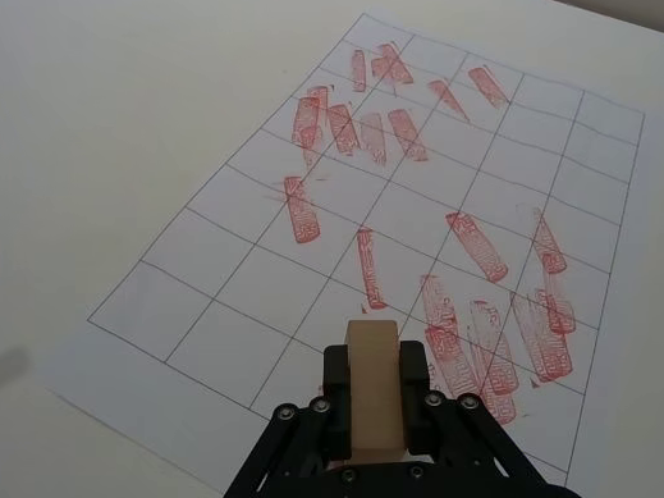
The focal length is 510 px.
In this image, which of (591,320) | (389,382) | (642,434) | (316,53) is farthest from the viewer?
(316,53)

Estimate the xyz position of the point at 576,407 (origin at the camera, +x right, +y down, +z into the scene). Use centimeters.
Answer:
(10.0, 6.5, 20.2)

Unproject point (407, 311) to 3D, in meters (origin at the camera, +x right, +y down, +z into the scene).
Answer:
(0.034, 0.028, 0.223)

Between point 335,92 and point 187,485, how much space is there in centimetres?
21.3

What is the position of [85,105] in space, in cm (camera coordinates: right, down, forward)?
(-13.8, -8.0, 28.6)

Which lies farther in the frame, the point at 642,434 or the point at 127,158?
the point at 127,158

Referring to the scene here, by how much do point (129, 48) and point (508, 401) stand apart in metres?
0.289

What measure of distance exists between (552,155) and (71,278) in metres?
0.249

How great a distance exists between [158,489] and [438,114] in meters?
0.227

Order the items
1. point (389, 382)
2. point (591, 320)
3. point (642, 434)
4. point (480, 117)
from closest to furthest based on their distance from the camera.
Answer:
point (389, 382) < point (642, 434) < point (591, 320) < point (480, 117)

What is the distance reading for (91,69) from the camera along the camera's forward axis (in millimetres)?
299

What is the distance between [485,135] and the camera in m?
0.276

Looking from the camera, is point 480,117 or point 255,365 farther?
point 480,117

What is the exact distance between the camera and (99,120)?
280 mm

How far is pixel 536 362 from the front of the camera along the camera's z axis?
21.1 cm

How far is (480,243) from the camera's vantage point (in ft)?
0.791

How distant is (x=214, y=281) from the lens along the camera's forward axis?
231mm

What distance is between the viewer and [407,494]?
0.378 feet

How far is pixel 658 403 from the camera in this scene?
0.666 ft

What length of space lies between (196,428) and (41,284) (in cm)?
9.9

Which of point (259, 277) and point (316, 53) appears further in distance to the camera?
point (316, 53)

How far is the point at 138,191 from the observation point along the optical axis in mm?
256

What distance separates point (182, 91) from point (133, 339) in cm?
14.9
